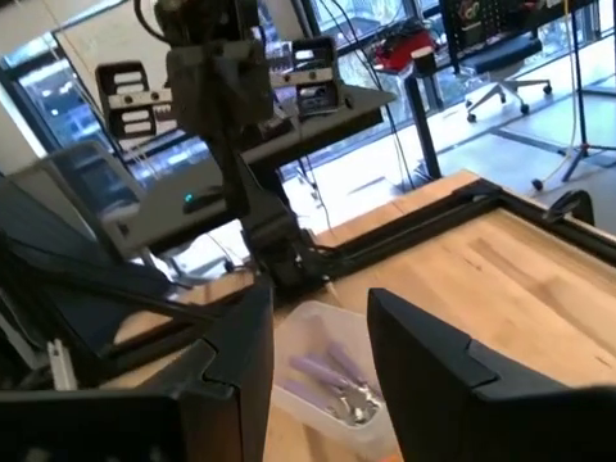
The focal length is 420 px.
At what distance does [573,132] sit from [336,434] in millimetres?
2760

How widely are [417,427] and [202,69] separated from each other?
0.27m

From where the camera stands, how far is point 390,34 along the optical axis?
8.344ft

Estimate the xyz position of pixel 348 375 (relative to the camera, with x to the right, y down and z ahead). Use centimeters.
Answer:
(4.7, 17.0, 49.0)

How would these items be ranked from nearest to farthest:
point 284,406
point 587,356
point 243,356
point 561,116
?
point 243,356
point 587,356
point 284,406
point 561,116

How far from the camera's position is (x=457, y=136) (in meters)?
3.27

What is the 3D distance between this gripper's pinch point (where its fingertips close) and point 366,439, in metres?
0.32

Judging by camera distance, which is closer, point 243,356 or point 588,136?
point 243,356

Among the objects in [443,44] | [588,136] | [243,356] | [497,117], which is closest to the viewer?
[243,356]

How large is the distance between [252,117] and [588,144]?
8.834 ft

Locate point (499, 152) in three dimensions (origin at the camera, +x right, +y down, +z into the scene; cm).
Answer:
(126.7, -52.1, 279.1)

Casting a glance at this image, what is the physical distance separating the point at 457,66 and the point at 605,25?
2164mm

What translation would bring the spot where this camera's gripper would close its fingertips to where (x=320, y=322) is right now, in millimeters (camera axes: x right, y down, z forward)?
(9, 103, 442)

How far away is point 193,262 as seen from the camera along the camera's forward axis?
2.71m

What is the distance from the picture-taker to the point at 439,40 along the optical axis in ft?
7.51

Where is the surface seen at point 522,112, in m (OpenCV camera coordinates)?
(1.639, -0.906, 3.222)

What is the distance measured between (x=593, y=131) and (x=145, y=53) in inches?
116.32

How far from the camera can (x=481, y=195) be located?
27.91 inches

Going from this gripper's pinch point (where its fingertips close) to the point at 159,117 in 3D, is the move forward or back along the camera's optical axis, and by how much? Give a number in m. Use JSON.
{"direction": "forward", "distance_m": 0.216}

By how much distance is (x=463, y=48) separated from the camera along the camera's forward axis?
6.865ft

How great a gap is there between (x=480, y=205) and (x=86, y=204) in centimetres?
178.7

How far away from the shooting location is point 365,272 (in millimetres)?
675

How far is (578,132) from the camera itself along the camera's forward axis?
7.907ft

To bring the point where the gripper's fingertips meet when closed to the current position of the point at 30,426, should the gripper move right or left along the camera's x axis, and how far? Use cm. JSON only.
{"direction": "left", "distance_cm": 3.0}

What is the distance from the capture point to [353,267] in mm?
687

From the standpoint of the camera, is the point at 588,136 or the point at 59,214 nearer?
the point at 59,214
